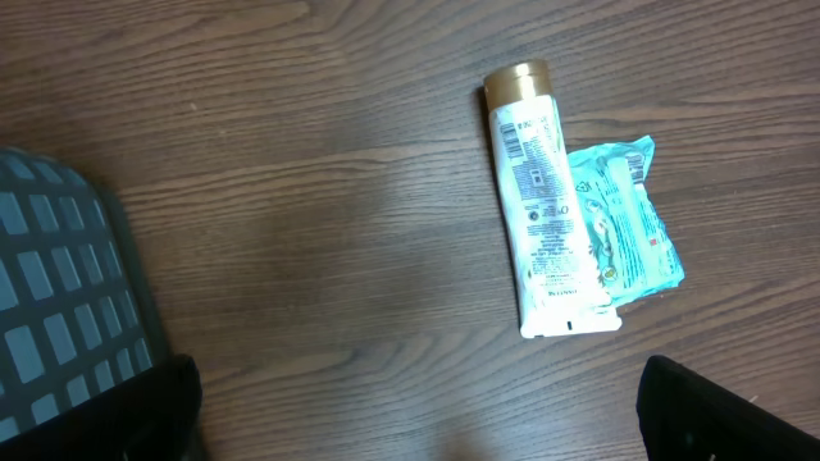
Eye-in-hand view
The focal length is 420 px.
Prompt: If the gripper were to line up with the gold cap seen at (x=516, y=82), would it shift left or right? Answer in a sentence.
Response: The side of the gripper that the gold cap seen at (x=516, y=82) is on is the right.

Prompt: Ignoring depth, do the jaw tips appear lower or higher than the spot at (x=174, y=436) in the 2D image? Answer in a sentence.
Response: In the 2D image, the jaw tips appear higher than the spot at (x=174, y=436).

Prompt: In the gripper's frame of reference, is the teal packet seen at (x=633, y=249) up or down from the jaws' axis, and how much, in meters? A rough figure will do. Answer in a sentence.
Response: In the gripper frame, the vertical correction needed to align with the teal packet seen at (x=633, y=249) is 0.08 meters down.

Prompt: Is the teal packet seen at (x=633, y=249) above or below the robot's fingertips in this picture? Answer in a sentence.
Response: In the picture, the teal packet seen at (x=633, y=249) is above the robot's fingertips.

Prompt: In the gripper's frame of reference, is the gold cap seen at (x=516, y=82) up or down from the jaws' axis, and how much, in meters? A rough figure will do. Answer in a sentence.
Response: The up/down move of the end effector in its own frame that lines it up with the gold cap seen at (x=516, y=82) is 0.04 meters up.

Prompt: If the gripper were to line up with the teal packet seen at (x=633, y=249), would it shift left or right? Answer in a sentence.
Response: The side of the gripper that the teal packet seen at (x=633, y=249) is on is the right.

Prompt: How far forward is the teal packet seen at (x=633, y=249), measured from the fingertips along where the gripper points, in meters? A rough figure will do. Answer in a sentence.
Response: Depth-wise, along the approach, the teal packet seen at (x=633, y=249) lies in front of the fingers by 0.21 meters.

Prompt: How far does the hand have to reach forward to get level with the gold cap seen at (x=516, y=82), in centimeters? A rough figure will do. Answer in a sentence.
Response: In the gripper's forward direction, the gap from the tips to the gold cap seen at (x=516, y=82) measures 24 centimeters.

